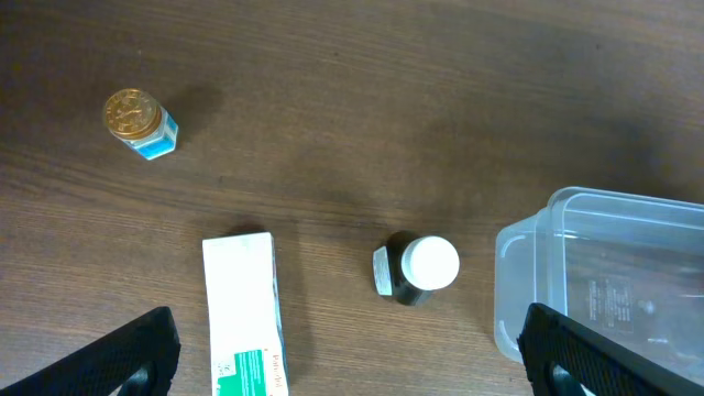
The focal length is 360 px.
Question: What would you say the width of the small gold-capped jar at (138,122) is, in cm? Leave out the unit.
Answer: 4.1

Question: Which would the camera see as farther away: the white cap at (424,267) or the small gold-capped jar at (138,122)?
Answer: small gold-capped jar

